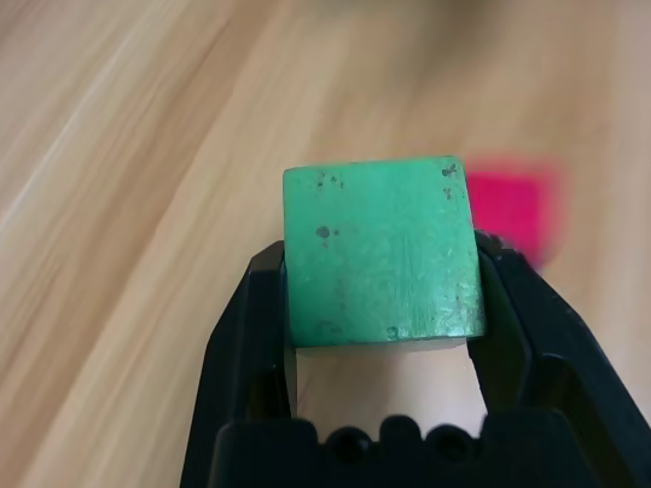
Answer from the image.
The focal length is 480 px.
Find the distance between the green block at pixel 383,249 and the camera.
About 10.0 cm.

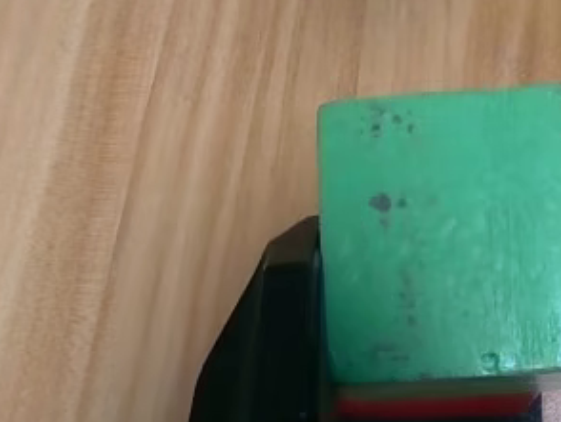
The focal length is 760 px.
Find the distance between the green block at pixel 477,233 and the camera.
About 9.8 cm.

